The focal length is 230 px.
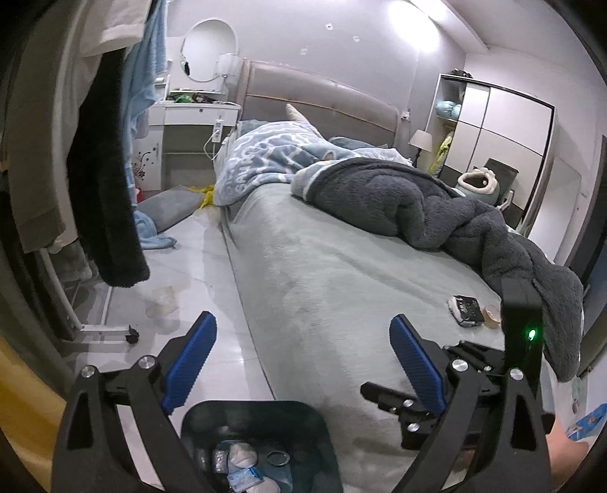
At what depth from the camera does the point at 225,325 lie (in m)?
0.73

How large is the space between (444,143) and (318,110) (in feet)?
5.50

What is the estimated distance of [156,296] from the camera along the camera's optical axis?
2.422ft

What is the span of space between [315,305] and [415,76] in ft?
8.95

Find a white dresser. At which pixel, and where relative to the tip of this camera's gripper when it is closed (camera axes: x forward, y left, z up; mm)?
(189, 132), offset (1232, 796, 873)

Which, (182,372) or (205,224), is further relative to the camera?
(205,224)

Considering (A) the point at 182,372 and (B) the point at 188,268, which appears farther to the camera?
(B) the point at 188,268

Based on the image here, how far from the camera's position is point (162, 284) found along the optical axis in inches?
31.48

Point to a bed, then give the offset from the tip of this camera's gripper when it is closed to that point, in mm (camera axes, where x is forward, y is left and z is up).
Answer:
(341, 273), offset (245, -65, -2)

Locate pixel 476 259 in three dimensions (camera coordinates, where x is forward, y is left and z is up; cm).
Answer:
(48.2, -45.5, -2.3)

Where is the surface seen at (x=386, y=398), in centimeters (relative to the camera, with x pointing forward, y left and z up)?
(14.2, -6.4, -11.1)

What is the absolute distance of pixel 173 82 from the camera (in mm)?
1135

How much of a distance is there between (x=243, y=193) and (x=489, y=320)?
75.7 cm

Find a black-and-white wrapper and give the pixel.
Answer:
(464, 306)

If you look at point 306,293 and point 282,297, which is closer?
point 306,293

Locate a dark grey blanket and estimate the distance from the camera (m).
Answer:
(436, 204), 0.525 m

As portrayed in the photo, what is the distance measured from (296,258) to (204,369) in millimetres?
453

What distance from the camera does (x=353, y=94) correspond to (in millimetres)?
1627

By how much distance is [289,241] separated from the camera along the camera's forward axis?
1.536ft

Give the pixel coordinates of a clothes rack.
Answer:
[102, 330]

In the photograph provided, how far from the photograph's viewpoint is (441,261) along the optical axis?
490 mm

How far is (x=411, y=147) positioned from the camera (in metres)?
2.20

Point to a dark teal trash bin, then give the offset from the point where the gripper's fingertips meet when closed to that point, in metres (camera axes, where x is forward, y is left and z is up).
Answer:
(213, 421), offset (0.167, 0.151, -0.255)
